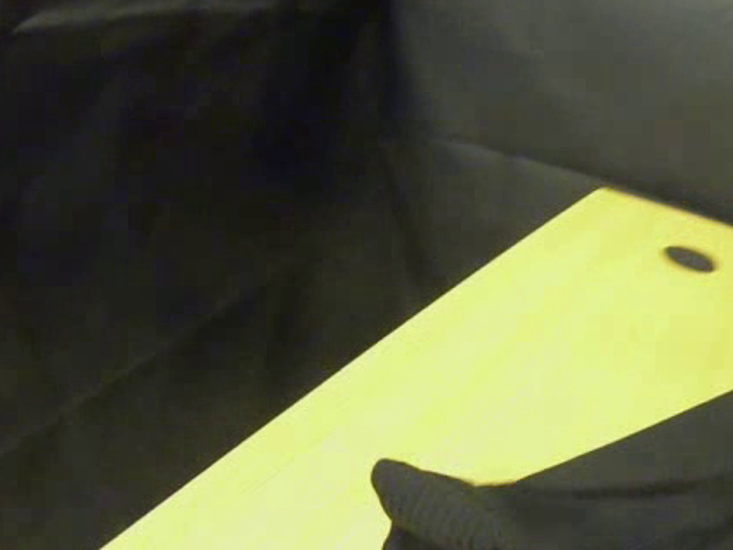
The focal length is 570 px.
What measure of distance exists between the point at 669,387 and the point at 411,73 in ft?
2.172

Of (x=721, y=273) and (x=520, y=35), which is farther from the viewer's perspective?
(x=520, y=35)

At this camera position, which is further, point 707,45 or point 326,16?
point 326,16

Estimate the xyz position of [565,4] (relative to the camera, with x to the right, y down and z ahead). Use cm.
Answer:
(22.2, -40.1, 58.8)

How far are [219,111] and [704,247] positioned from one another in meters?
0.493

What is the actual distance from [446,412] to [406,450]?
1.29 inches

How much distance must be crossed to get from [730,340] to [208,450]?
1.845 feet

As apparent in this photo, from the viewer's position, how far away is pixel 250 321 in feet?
2.126

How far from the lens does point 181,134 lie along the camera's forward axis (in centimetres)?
49.6

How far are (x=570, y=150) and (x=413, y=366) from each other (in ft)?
1.632

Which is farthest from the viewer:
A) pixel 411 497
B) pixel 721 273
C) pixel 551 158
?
pixel 551 158

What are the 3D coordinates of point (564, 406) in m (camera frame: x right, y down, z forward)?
(0.095, 0.073, 0.246)

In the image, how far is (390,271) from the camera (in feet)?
2.932

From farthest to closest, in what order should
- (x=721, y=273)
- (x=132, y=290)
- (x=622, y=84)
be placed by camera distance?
(x=622, y=84) > (x=132, y=290) > (x=721, y=273)

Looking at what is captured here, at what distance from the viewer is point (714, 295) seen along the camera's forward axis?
0.342 metres

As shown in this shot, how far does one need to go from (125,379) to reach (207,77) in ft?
1.096

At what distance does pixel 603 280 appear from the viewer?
36.5cm

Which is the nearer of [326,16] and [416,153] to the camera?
[326,16]

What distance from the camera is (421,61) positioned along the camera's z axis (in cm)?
74.7

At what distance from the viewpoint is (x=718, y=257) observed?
1.324ft

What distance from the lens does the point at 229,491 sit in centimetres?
20.9

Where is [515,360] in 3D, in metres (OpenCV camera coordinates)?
(0.079, 0.052, 0.283)

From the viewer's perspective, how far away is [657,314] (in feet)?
1.050
